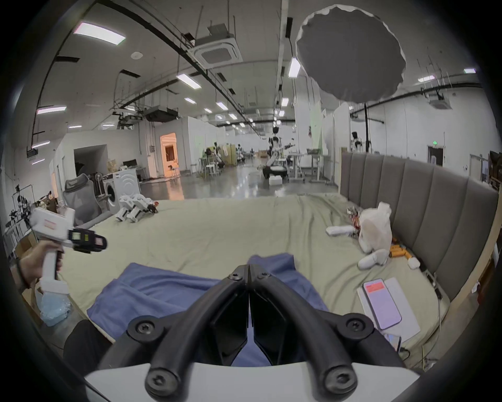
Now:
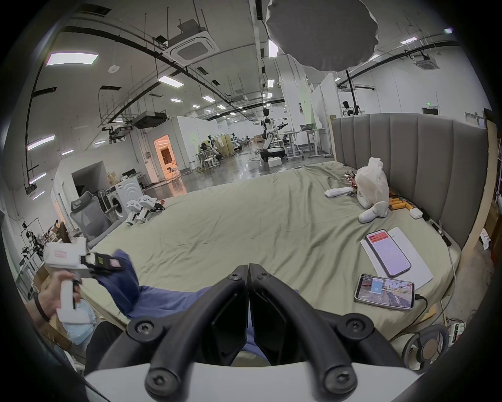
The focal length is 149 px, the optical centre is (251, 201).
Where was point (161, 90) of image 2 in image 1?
[178, 87]
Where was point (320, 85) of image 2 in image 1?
[333, 112]
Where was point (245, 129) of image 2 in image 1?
[251, 142]
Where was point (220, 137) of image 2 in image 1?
[226, 145]
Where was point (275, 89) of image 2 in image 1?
[288, 108]
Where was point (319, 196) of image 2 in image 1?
[320, 232]
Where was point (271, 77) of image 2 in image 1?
[286, 96]
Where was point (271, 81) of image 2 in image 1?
[286, 100]
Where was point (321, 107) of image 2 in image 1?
[330, 134]
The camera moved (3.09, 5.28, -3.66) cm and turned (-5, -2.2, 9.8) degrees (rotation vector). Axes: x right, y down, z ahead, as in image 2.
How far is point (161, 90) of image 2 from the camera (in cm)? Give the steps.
Match in image 1: (178, 87)
Lens distortion: too large to triangulate
Depth by eye ≈ 499.3 cm
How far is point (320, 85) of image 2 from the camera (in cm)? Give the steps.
Match in image 1: (333, 112)
Lens distortion: too large to triangulate
Depth by eye ≈ 247.9 cm
